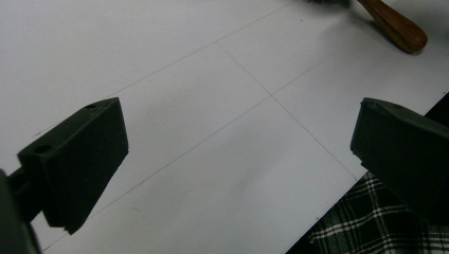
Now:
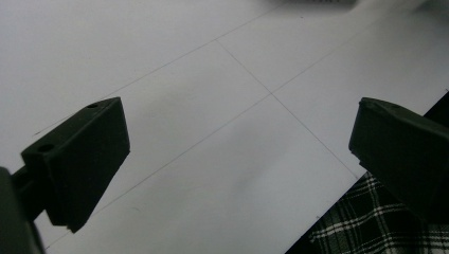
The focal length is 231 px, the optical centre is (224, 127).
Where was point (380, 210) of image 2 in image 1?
[380, 211]
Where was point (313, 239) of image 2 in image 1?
[313, 240]
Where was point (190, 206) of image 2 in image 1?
[190, 207]
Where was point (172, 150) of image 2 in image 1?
[172, 151]
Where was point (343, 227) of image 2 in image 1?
[343, 228]
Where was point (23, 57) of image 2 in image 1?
[24, 58]
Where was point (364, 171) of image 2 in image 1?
[364, 173]
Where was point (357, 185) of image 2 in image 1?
[357, 186]
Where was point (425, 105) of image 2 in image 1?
[425, 105]
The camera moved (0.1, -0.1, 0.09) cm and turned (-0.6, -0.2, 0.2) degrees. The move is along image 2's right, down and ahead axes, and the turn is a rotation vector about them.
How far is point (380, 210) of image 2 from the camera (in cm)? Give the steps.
In image 1: (380, 211)
Lens distortion: small
Corrected for the turn = (380, 211) rotated by (0.6, 0.2, -0.2) degrees = (381, 208)
Disparity in y = 208 - 210 = -2 px, too small to triangulate
Depth ≈ 18.2 cm
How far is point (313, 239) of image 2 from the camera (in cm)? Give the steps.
In image 1: (313, 240)
Lens distortion: small
Corrected for the turn = (313, 240) rotated by (0.6, 0.2, -0.2) degrees = (314, 237)
Disparity in y = 237 - 239 = -2 px, too small to triangulate
Depth ≈ 17.3 cm
